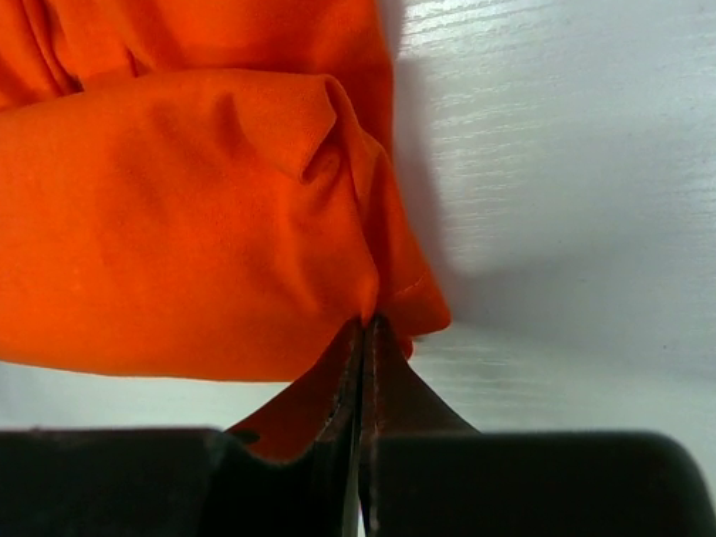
<question>Which is more close to camera, the spot at pixel column 426, row 250 or the spot at pixel column 300, row 144?</question>
<answer>The spot at pixel column 300, row 144</answer>
<question>Quick one: the spot at pixel column 448, row 121 or the short roll at column 142, row 242, which is farther out from the camera?</question>
<answer>The short roll at column 142, row 242</answer>
<question>Which object, the spot at pixel column 67, row 372 or the spot at pixel column 371, row 358, has more distance to the camera?</question>
<answer>The spot at pixel column 67, row 372</answer>
<question>Checking: how far is the spot at pixel column 708, row 34 from my camera right now?</question>
<answer>~107 millimeters</answer>
<question>What's the range from the camera to the spot at pixel column 489, row 152?</question>
<answer>~133 millimeters</answer>
